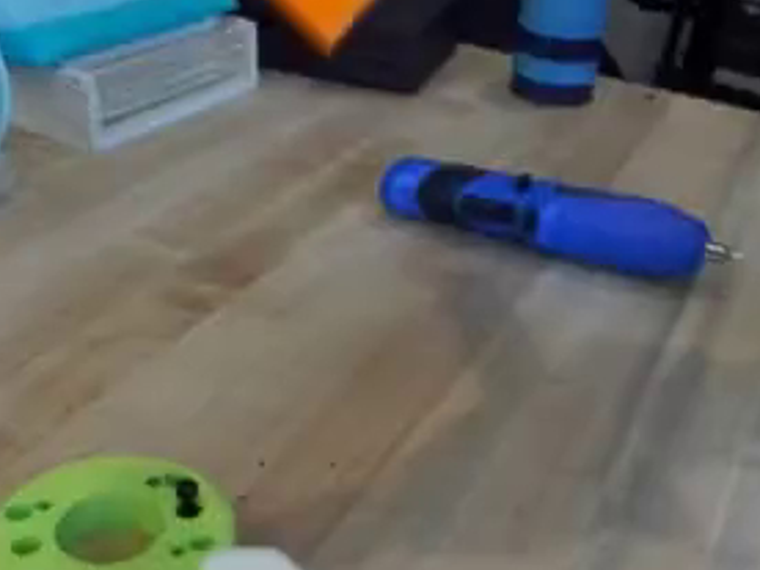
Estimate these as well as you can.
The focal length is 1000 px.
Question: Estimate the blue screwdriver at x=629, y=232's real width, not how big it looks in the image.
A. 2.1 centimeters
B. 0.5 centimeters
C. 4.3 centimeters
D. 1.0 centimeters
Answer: C. 4.3 centimeters

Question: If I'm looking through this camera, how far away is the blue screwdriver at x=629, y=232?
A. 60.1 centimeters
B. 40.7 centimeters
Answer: A. 60.1 centimeters

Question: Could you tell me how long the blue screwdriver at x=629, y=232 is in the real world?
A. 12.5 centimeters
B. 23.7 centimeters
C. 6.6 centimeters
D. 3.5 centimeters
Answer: B. 23.7 centimeters

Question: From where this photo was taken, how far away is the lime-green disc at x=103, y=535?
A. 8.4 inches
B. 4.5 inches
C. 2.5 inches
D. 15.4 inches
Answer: D. 15.4 inches

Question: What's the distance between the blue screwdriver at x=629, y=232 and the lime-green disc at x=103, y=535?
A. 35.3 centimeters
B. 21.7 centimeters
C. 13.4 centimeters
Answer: A. 35.3 centimeters

